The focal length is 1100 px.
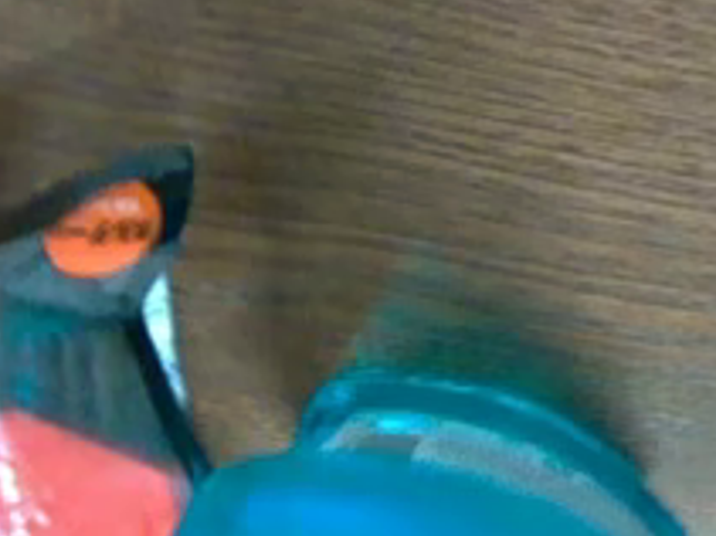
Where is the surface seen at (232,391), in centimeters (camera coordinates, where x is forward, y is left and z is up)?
(24.0, 2.5, -2.7)

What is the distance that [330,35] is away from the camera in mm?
236

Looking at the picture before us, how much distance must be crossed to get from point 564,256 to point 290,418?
0.222ft

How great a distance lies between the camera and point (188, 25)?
240 mm

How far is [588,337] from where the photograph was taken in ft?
0.755

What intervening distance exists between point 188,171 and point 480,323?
0.066 m

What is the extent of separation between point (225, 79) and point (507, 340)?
78 mm

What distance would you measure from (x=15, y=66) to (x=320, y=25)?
0.062 meters

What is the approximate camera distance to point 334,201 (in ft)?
0.775

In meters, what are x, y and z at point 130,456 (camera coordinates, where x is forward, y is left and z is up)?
(0.219, 0.042, -0.036)

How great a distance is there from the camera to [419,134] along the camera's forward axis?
0.767ft

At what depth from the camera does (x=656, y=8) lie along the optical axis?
0.745ft

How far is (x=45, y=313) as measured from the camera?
20.8 centimetres

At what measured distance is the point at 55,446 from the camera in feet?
0.690

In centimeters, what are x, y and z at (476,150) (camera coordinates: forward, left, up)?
(23.2, -2.5, 2.4)

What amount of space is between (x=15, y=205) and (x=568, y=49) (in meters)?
0.118

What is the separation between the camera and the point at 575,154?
0.230m

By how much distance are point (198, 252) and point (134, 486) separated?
0.051m
